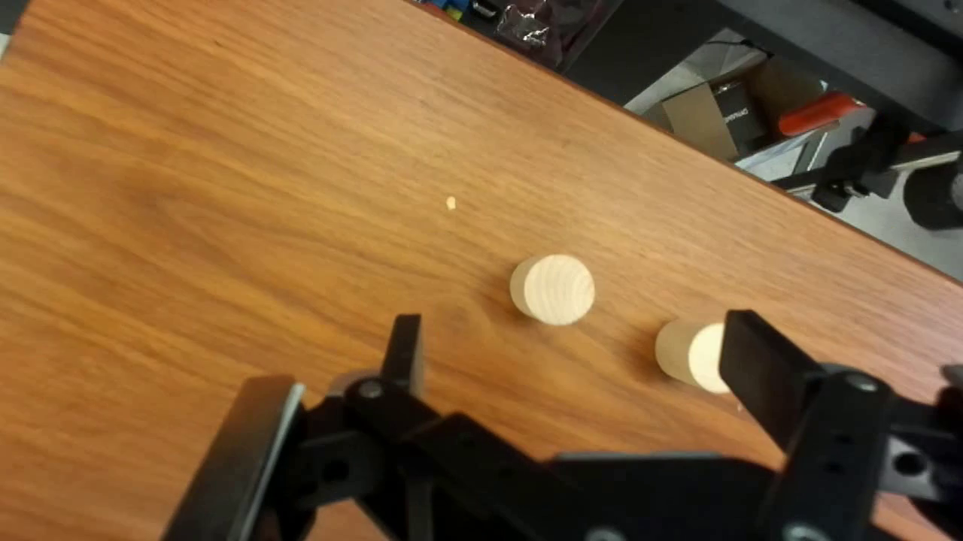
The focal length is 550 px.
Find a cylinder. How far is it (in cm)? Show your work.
Position in the image: (557, 290)
Edges: (549, 255), (556, 325)
Size in the image = √((556 - 549)² + (325 - 255)²) = 70 px
Real size ≈ 3.0 cm
Depth = focal length × real size / size in the image = 550 × 3.0 / 70 = 23.6 cm
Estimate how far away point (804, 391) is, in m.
0.12
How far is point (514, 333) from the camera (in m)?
0.26
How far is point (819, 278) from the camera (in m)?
0.28
